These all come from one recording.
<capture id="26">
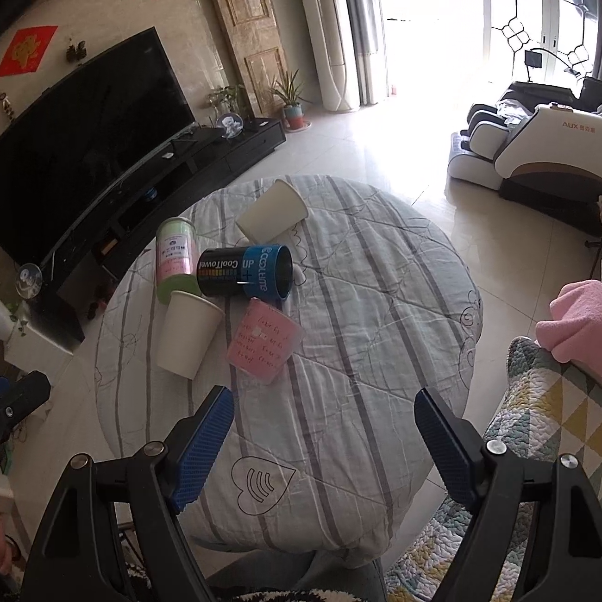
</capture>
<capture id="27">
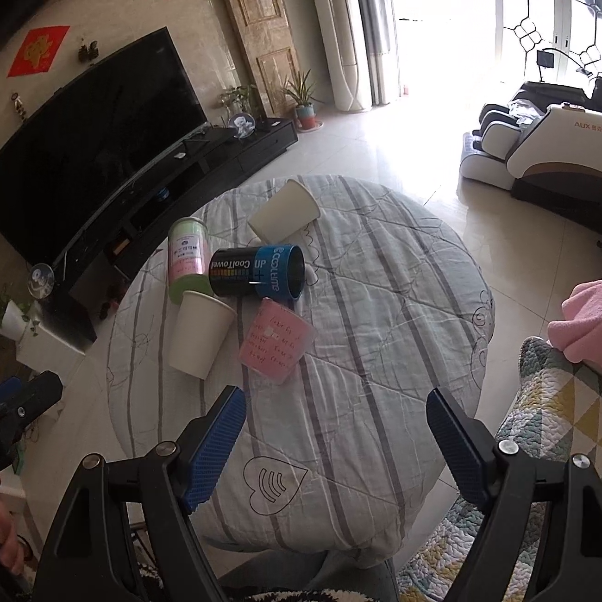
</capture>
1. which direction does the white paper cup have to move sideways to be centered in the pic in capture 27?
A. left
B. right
B
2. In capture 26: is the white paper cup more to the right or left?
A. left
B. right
A
